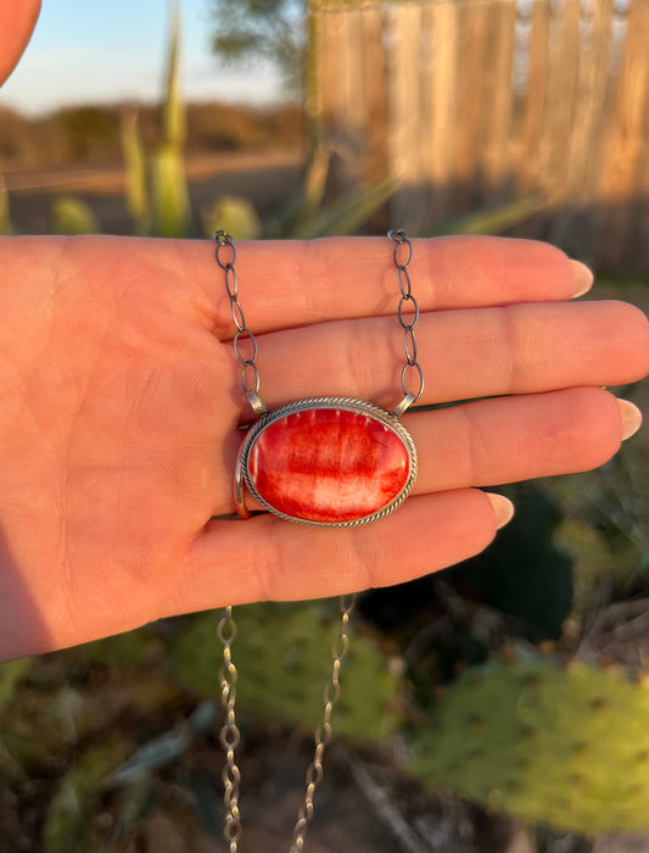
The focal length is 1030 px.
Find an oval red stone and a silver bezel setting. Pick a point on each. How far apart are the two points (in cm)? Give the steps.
Oval red stone: pixel (328, 464), depth ≈ 20.4 cm
Silver bezel setting: pixel (319, 405), depth ≈ 20.6 cm
Difference across the image ≈ 1.2 cm
Depth difference = 20.6 - 20.4 = 0.2 cm
Straight-line distance = √(difference across the image² + depth difference²) = √(1.2² + 0.2²) = 1.2 cm
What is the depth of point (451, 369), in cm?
21.4
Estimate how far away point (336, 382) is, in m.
0.21
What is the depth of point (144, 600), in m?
0.21
